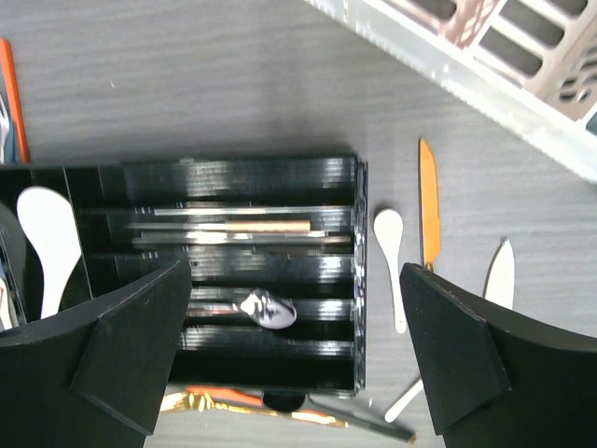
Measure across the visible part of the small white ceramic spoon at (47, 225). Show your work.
Real span ≈ 10.2 cm
Edge pixels: (39, 187), (63, 290)
Span in the image = √((63 − 39)² + (290 − 187)²) = 106 px
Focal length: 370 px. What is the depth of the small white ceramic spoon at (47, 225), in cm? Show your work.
Distance from the camera = focal length × real span / span in the image = 370 × 10.2 / 106 = 35.6 cm
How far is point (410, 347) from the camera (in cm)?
36.5
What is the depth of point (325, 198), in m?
0.324
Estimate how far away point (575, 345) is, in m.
0.065
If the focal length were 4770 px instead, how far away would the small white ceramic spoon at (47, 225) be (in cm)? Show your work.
Distance from the camera = focal length × real span / span in the image = 4770 × 10.2 / 106 = 459.0 cm
